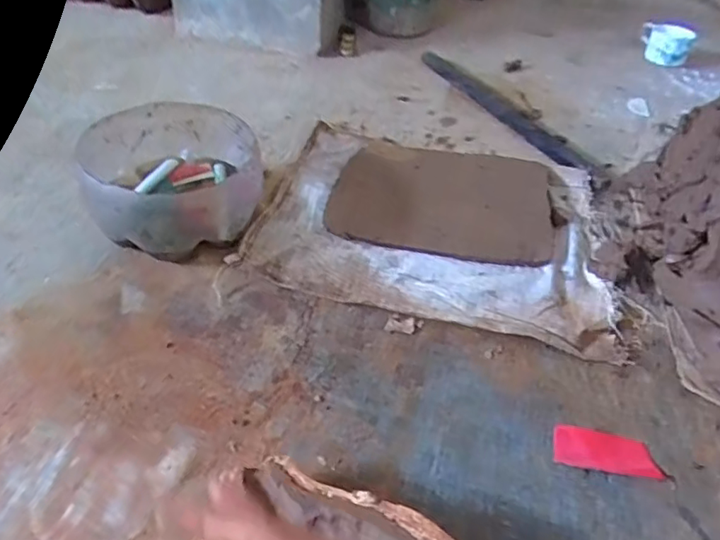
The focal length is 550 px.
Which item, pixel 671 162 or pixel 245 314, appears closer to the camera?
pixel 245 314

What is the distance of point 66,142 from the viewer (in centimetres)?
95.5

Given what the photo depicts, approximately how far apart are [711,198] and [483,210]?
31.7 cm

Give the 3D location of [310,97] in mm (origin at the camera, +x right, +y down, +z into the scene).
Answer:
(-100, -349, 1117)

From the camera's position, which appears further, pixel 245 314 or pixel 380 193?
pixel 380 193

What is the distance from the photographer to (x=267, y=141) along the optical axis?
1007 mm

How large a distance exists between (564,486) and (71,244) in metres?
0.696

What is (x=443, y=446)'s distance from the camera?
598mm

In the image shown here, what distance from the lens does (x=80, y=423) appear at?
0.586m

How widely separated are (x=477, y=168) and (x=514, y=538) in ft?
1.814

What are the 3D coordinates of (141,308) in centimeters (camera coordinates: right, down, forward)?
(-27.9, 4.9, 70.7)

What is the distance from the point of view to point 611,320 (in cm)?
72.2

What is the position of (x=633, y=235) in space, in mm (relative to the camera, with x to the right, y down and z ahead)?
(439, -56, 891)

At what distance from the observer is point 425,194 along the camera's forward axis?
2.921 feet

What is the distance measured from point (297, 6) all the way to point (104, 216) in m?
0.787

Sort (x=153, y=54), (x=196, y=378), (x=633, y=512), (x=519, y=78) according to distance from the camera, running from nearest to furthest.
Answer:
(x=633, y=512) → (x=196, y=378) → (x=153, y=54) → (x=519, y=78)

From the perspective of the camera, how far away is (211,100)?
1102mm

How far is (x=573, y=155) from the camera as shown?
3.308 ft

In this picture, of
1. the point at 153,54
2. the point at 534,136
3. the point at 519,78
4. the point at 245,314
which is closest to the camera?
the point at 245,314

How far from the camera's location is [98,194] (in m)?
0.683

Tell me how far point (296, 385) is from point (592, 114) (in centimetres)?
89.6

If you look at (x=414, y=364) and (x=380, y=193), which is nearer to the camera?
(x=414, y=364)

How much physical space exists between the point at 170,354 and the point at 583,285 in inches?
21.94
